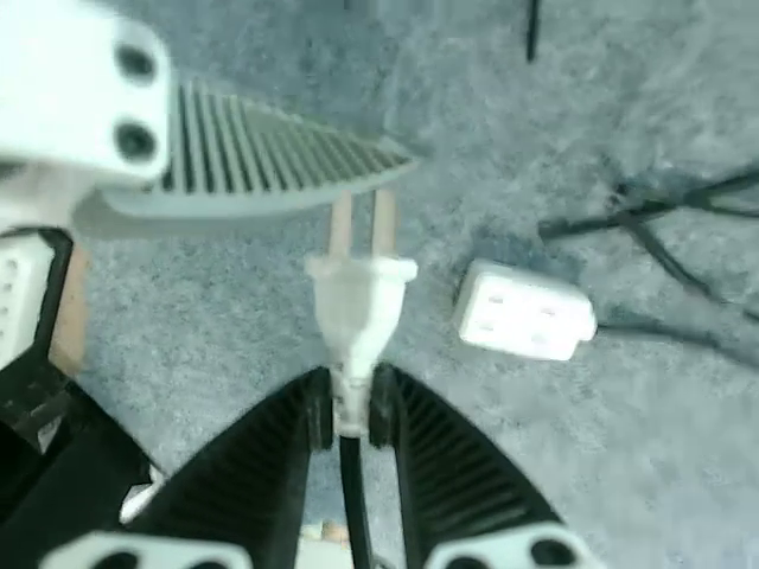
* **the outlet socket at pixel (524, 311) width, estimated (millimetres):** 33
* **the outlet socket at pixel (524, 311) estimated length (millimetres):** 56
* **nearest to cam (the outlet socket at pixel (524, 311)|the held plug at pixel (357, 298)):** held plug
